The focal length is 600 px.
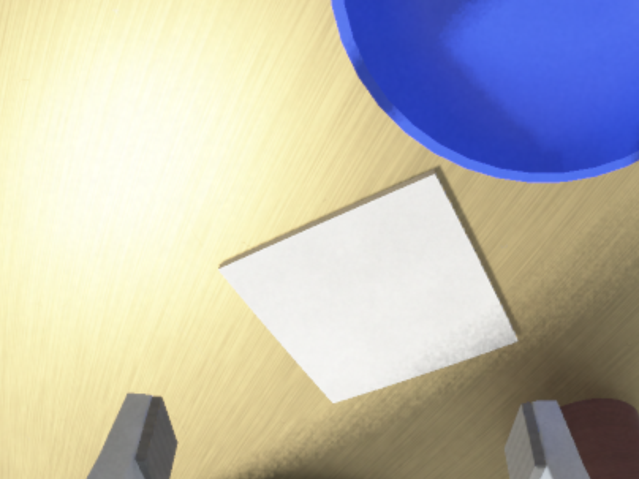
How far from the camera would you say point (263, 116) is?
0.604 ft

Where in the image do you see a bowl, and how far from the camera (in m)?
(543, 13), 0.153 m

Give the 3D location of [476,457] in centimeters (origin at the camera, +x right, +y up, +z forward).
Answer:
(8.1, -11.2, 28.5)

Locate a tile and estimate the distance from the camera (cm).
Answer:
(375, 291), 21.9 cm

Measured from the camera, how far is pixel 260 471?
0.999 ft

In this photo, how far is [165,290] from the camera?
0.230 metres

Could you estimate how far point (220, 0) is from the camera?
163 mm

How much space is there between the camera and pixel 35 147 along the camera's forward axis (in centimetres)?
19.5

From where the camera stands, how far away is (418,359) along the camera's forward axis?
0.784 feet

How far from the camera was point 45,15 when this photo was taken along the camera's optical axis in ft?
0.546

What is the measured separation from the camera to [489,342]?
0.757ft

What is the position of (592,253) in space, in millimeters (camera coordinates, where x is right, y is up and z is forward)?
(101, -5, 206)
